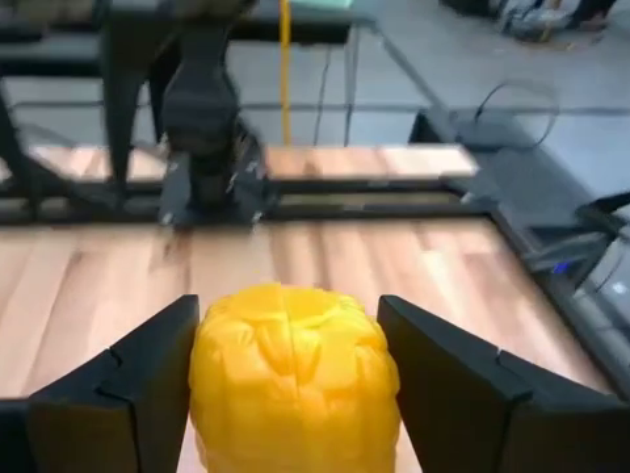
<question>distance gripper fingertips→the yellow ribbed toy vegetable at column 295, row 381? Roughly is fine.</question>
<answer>3 cm</answer>
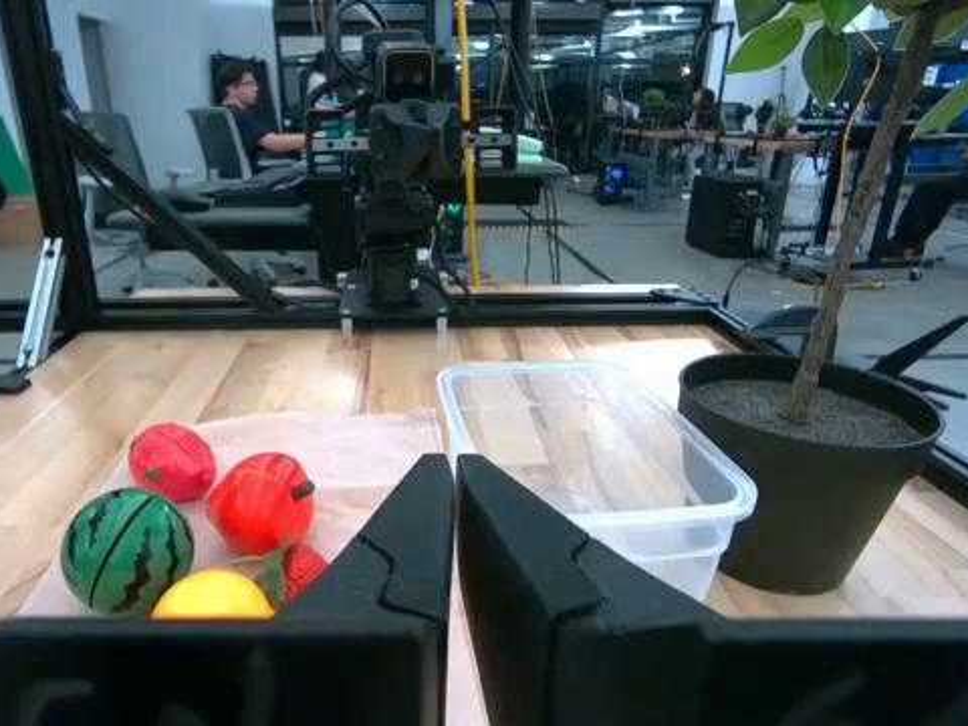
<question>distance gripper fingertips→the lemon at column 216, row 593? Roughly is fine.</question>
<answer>21 cm</answer>
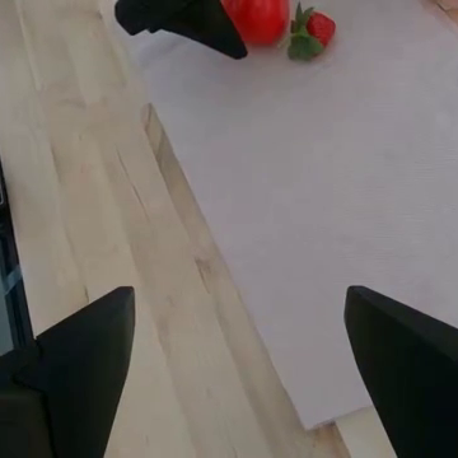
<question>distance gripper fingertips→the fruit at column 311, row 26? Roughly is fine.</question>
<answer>28 cm</answer>
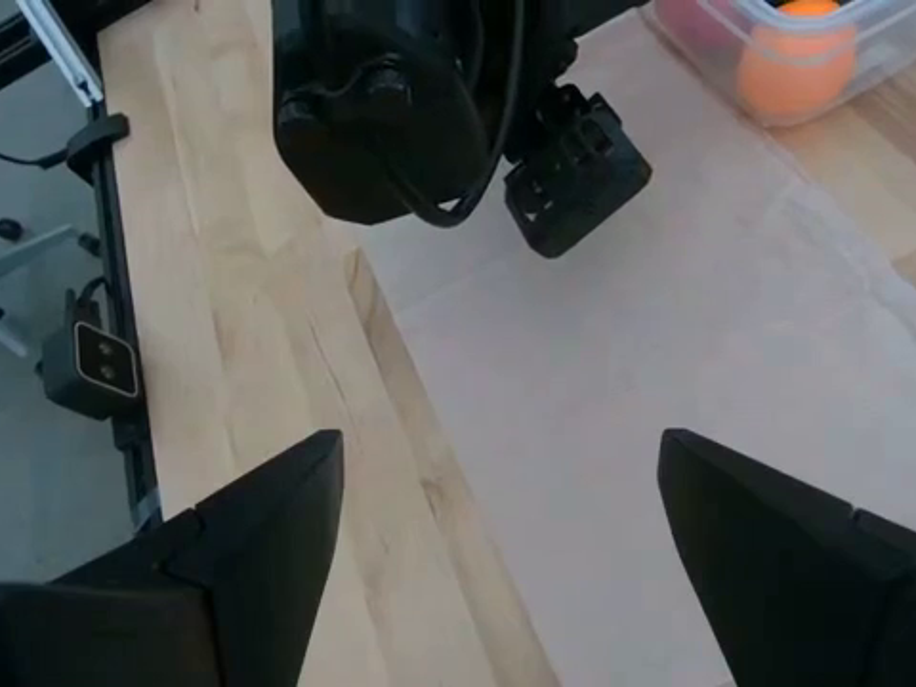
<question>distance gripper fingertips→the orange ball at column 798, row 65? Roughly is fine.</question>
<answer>30 cm</answer>
